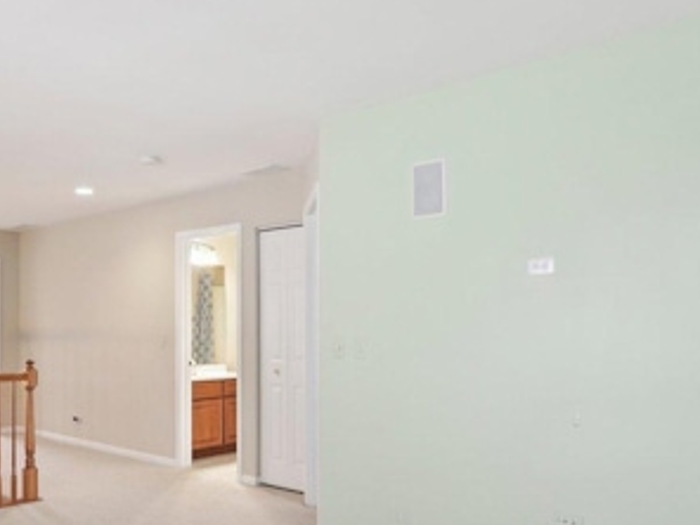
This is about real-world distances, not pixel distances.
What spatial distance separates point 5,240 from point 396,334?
6.24 metres

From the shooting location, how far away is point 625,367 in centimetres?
324

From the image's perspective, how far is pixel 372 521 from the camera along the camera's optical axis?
388 cm

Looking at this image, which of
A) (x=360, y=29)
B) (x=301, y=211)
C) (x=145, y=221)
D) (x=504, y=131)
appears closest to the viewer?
(x=360, y=29)

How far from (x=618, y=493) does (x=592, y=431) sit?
28 cm

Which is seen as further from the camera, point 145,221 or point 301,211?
point 145,221

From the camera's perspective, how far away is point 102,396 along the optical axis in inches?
274

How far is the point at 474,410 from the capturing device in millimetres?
3589

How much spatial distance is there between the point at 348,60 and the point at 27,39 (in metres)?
1.44

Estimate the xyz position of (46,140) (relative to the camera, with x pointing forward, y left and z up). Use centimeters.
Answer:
(440, 198, 80)

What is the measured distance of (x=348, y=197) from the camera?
418 cm

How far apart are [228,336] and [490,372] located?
14.9 feet

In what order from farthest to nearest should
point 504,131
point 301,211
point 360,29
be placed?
point 301,211 → point 504,131 → point 360,29

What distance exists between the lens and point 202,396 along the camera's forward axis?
6569 mm

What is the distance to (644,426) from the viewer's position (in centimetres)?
317

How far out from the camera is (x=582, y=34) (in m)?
3.33

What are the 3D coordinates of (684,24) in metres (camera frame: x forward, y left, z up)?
(3.24, -1.30, 0.93)

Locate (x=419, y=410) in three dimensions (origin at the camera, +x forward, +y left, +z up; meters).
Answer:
(3.77, -0.35, -0.79)

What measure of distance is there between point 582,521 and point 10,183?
485 centimetres

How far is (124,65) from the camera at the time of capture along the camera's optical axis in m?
3.27

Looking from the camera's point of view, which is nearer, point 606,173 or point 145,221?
point 606,173

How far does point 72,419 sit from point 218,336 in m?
1.90
